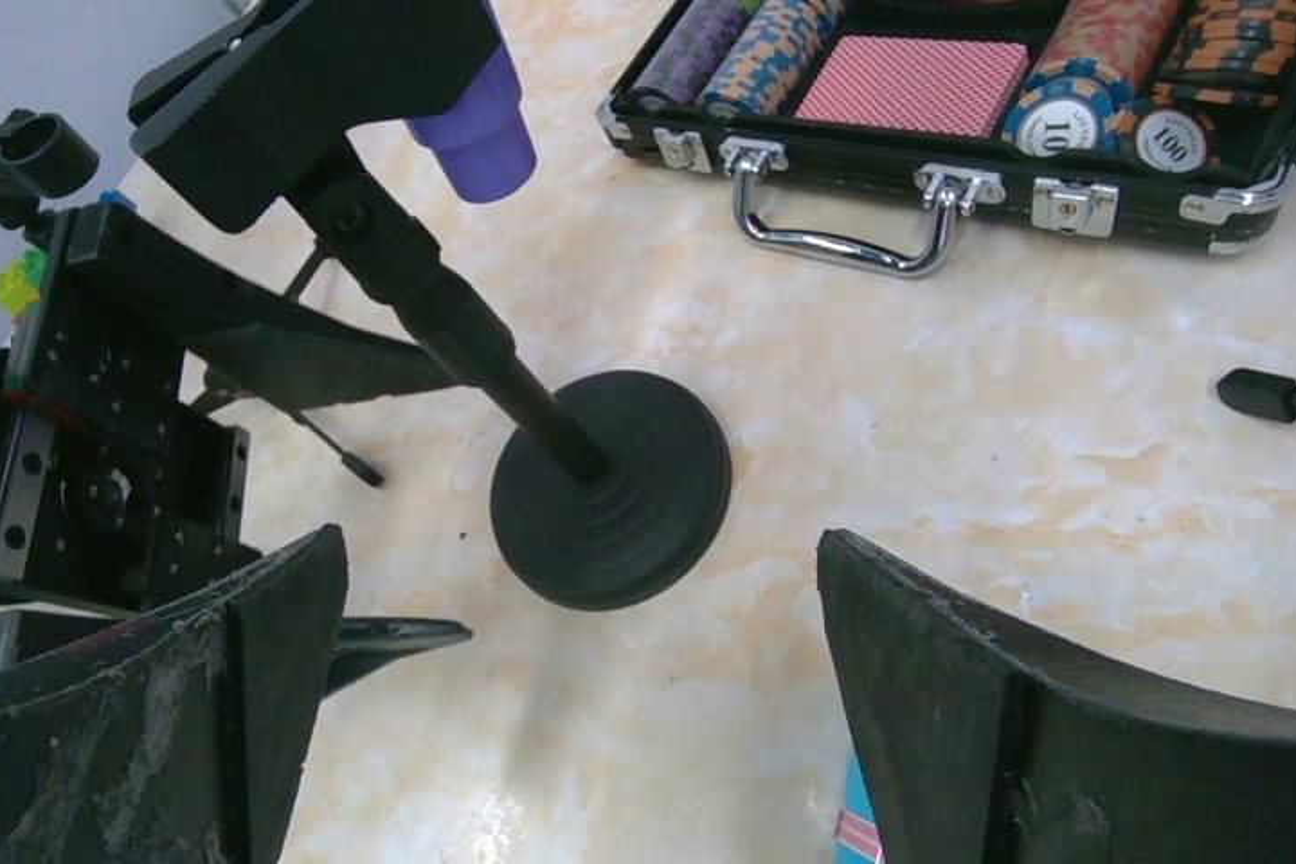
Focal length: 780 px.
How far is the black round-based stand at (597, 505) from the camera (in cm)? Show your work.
True size ≈ 10.7 cm
Opposite edges: (522, 580), (701, 402)
Apparent size = √((701 − 522)² + (580 − 402)²) = 252 px
Distance = focal length × true size / apparent size = 780 × 10.7 / 252 = 33.1 cm
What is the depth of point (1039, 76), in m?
0.308
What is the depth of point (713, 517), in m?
0.313
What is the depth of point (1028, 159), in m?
0.295
